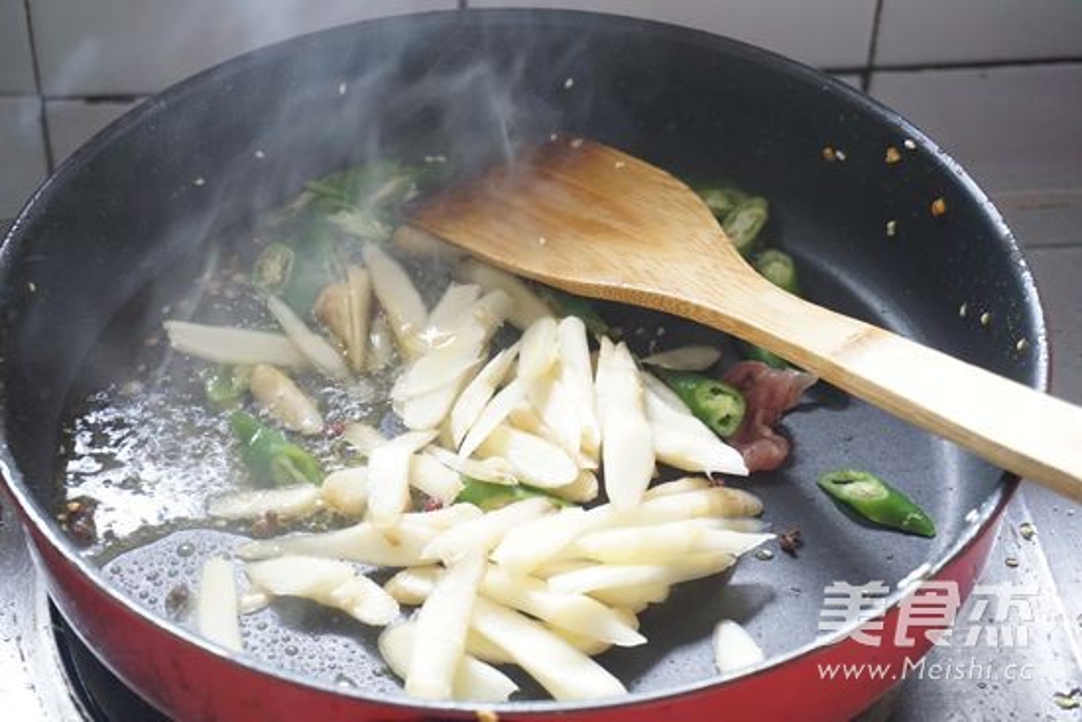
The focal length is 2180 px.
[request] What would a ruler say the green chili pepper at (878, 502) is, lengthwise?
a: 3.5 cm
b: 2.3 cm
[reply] a: 3.5 cm
